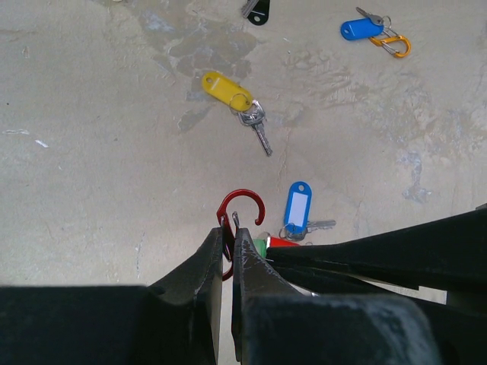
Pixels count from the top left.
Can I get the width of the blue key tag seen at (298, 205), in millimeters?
23 mm
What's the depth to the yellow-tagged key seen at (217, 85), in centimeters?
26.3 cm
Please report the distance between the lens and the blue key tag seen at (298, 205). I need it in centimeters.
27.5 cm
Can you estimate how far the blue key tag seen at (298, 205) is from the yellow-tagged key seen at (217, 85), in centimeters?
13.1 cm
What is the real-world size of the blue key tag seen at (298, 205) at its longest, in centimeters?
5.0 cm
